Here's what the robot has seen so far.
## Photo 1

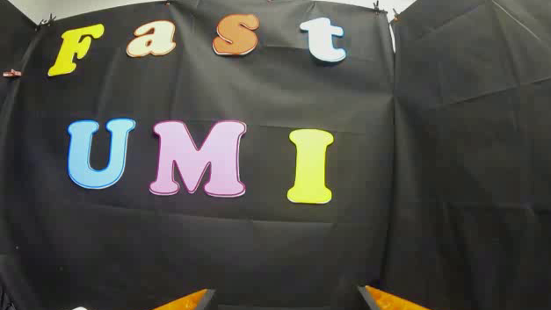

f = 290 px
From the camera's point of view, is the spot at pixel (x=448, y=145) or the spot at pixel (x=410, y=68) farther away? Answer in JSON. {"value": "spot at pixel (x=410, y=68)"}
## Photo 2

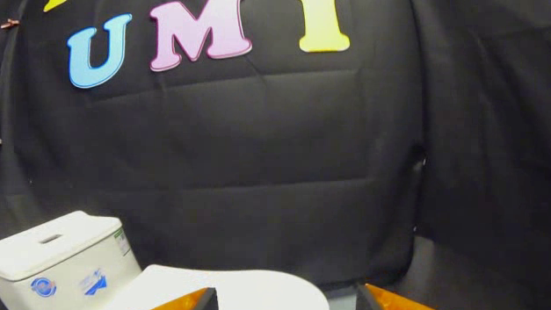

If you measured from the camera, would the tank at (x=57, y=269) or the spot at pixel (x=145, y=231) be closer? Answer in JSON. {"value": "tank at (x=57, y=269)"}
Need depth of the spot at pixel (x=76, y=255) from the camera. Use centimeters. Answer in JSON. {"value_cm": 43.7}
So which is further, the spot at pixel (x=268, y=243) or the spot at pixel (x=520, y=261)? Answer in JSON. {"value": "spot at pixel (x=268, y=243)"}
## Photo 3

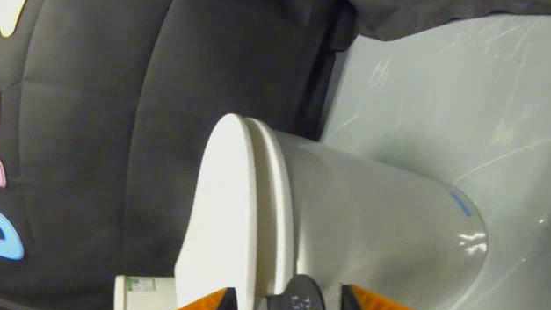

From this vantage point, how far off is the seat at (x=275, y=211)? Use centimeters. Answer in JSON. {"value_cm": 23.1}
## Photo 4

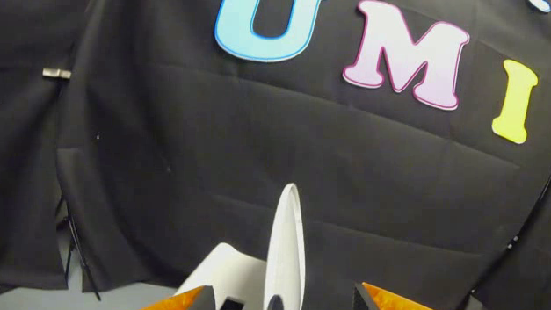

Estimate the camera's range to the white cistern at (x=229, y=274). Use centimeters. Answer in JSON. {"value_cm": 48.0}
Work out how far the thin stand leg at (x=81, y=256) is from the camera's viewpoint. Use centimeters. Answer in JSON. {"value_cm": 86.8}
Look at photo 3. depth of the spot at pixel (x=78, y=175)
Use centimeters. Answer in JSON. {"value_cm": 67.4}
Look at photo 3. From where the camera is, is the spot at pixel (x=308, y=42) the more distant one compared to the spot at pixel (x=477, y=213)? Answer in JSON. {"value": true}
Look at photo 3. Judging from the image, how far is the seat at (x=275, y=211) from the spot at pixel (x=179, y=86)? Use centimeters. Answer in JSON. {"value_cm": 54.9}
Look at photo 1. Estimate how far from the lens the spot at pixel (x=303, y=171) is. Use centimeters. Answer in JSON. {"value_cm": 103.0}
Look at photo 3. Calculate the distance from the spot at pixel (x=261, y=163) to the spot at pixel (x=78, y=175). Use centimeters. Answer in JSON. {"value_cm": 68.5}
